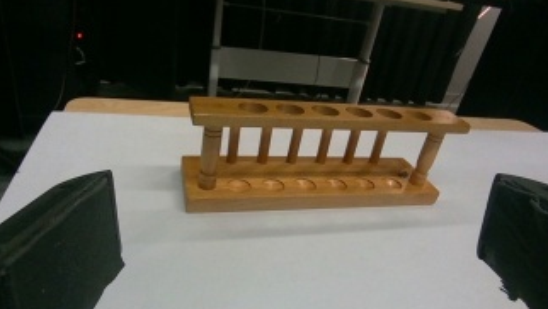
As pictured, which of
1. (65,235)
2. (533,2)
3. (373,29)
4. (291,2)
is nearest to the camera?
(65,235)

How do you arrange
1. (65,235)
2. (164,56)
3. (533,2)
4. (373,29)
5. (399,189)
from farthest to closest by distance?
(373,29) > (164,56) > (533,2) > (399,189) > (65,235)

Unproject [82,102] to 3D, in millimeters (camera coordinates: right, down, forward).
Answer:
(-254, -69, 483)

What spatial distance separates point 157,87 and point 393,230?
1.57 meters

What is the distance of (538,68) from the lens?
1.38 metres

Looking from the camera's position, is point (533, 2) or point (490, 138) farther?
point (533, 2)

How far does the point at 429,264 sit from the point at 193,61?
2.02m

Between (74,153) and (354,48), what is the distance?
2.13 m

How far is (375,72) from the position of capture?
94.25 inches

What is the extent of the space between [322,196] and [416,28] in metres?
2.30

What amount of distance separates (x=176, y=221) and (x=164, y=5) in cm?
145.6

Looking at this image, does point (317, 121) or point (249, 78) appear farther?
point (249, 78)

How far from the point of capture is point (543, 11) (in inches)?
52.09

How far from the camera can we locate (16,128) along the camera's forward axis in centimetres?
124.5

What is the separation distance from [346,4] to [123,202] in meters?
2.03

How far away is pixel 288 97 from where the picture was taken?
7.598 feet

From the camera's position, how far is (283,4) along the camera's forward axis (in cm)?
195.0

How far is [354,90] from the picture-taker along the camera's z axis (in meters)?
1.88

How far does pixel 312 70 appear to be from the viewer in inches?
72.98

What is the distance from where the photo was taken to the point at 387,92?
8.192ft

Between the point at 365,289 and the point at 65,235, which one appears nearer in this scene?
the point at 65,235

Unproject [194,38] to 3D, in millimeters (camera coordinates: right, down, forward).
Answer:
(-423, -622, 1985)

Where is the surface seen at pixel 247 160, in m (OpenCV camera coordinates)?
(-0.025, 0.006, 0.346)
